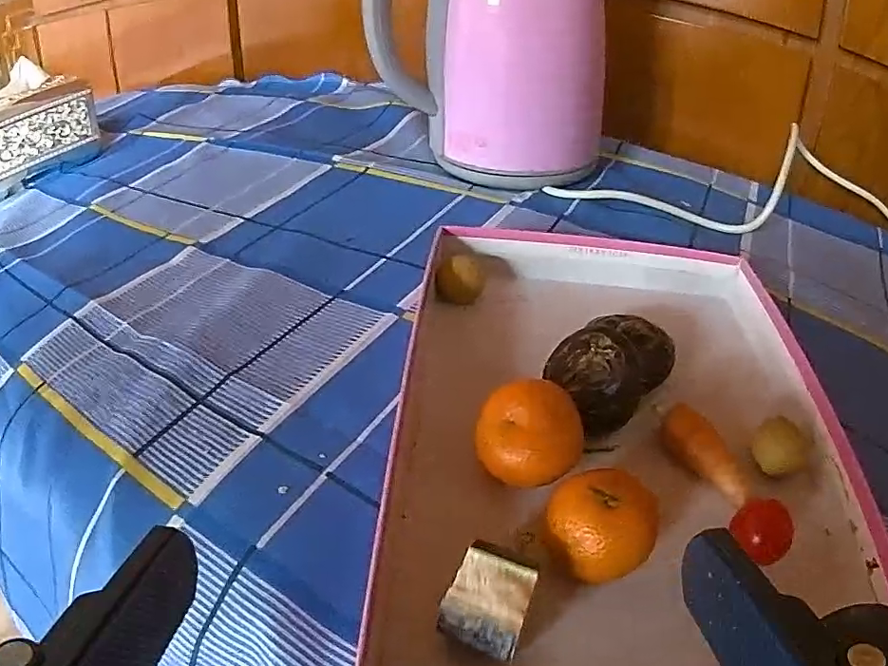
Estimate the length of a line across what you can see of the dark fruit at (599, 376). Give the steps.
Physical span ~ 4.3 cm
Opposite edges: (570, 335), (629, 418)
Span in the image = sqrt((629 - 570)**2 + (418 - 335)**2) = 102 px
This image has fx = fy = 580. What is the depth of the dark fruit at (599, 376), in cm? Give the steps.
Depth = focal length * physical span / span in the image = 580 * 4.3 / 102 = 24.5 cm
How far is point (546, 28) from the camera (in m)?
0.37
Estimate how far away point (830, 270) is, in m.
0.38
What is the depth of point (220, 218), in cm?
42.0
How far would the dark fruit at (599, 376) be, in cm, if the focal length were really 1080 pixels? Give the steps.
Depth = focal length * physical span / span in the image = 1080 * 4.3 / 102 = 45.5 cm
